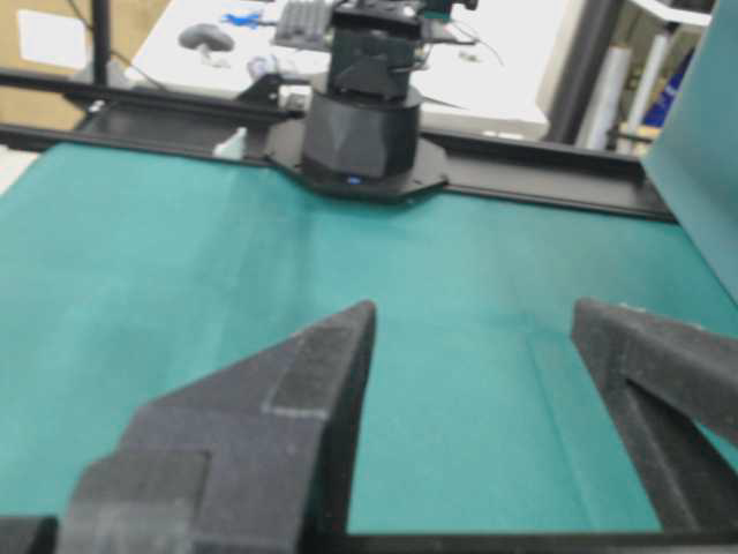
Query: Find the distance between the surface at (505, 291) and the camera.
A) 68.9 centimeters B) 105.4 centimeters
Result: A
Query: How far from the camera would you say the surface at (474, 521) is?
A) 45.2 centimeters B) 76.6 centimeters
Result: A
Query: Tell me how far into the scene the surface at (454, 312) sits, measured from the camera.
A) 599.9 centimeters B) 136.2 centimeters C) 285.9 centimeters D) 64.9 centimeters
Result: D
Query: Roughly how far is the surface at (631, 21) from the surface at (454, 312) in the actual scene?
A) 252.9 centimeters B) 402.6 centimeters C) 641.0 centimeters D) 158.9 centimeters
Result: A
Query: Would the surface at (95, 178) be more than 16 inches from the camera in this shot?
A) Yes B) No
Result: A
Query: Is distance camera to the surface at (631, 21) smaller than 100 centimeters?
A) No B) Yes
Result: A
